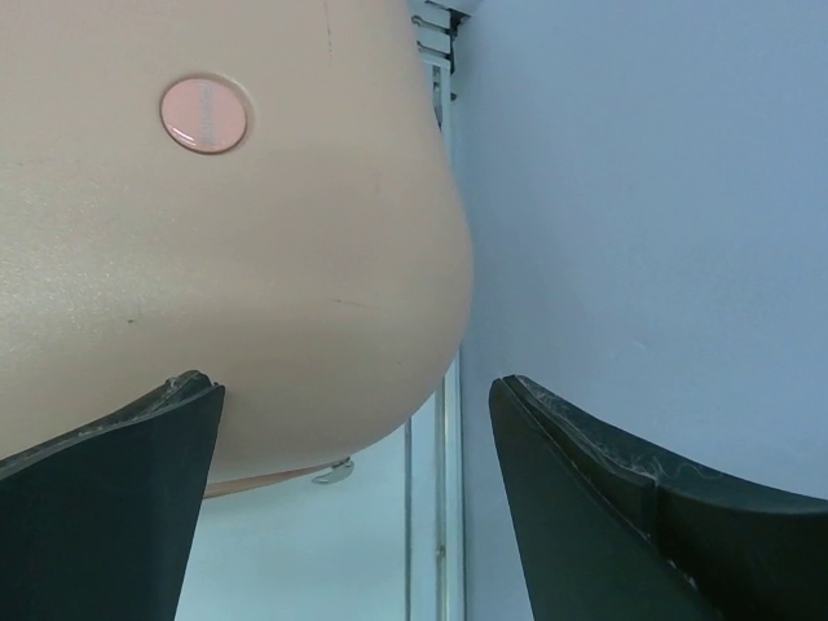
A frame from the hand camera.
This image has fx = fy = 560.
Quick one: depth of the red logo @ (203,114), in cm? 17.0 centimetres.
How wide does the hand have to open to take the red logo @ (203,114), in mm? 25 millimetres.
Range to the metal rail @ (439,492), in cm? 43.7 centimetres.
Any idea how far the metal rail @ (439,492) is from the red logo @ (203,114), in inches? 13.8 inches.
